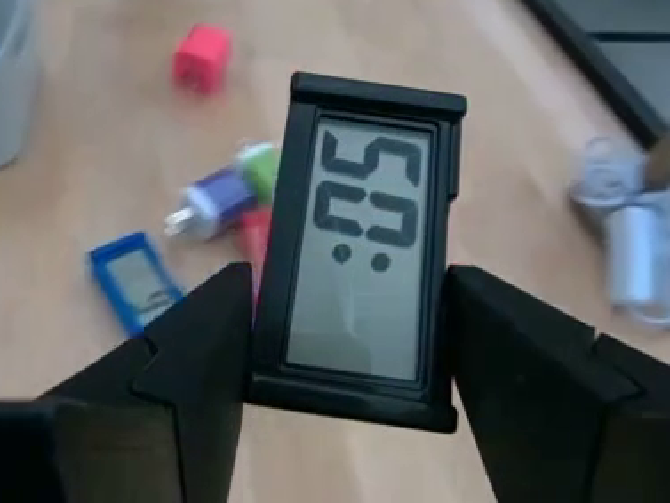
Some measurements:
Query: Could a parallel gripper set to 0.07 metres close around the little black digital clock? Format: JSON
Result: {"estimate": true}
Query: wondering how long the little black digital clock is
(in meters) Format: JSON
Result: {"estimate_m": 0.060}
